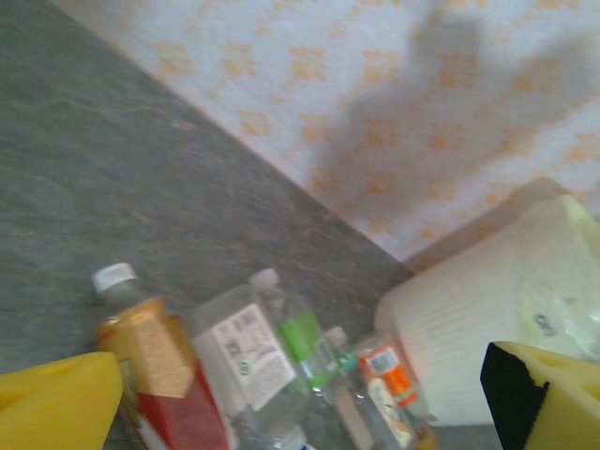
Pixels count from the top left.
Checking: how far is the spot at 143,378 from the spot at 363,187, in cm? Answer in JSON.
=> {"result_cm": 44.4}
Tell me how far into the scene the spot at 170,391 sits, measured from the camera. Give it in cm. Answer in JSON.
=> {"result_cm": 27.7}
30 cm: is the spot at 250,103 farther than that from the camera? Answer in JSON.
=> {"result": true}
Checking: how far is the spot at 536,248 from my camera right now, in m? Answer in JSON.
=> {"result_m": 0.411}
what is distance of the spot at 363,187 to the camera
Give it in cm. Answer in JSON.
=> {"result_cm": 61.2}
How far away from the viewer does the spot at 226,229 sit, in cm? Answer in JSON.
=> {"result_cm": 47.3}
